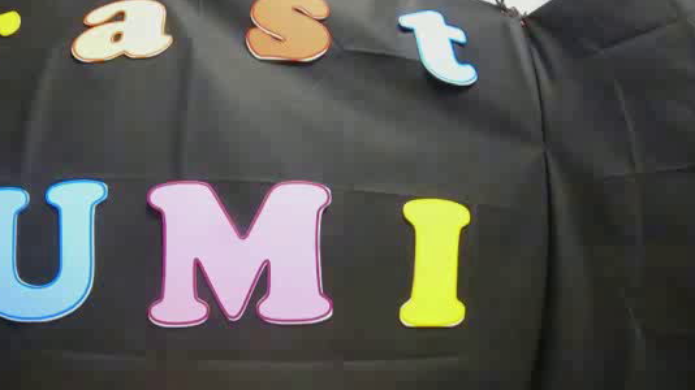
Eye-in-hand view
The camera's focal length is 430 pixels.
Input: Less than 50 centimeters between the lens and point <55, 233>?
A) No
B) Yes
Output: A) No
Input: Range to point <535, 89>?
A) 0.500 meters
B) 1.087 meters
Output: B) 1.087 meters
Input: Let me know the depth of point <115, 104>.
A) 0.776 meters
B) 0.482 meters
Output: A) 0.776 meters
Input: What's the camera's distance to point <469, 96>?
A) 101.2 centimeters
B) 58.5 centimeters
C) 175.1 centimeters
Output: A) 101.2 centimeters
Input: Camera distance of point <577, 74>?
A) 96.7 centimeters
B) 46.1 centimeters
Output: A) 96.7 centimeters
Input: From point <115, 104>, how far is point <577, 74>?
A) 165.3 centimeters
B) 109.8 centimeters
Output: B) 109.8 centimeters
